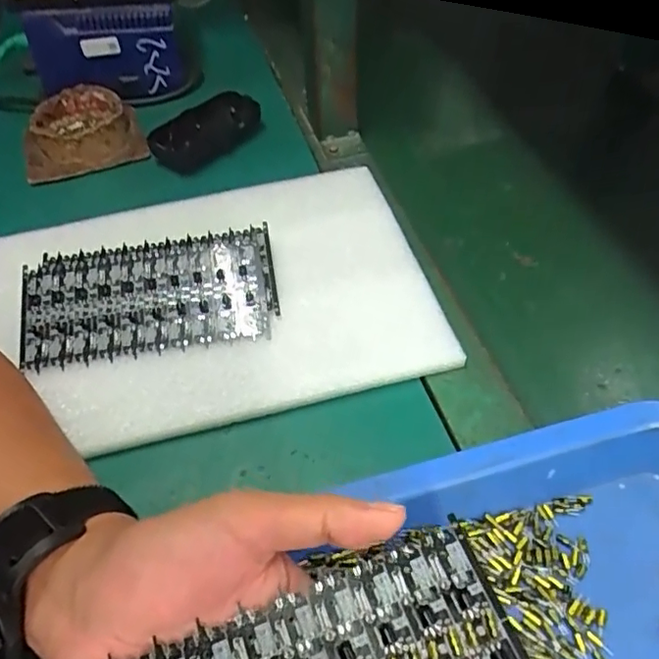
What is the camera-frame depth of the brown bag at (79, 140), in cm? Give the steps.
Opposite edges: (23, 145), (135, 115)
Real size across the line of sight ~ 10.7 cm
Size in the image = sqrt((135 - 23)**2 + (145 - 115)**2) = 116 px
Focal length ~ 570 px
Depth = focal length * real size / size in the image = 570 * 10.7 / 116 = 52.6 cm
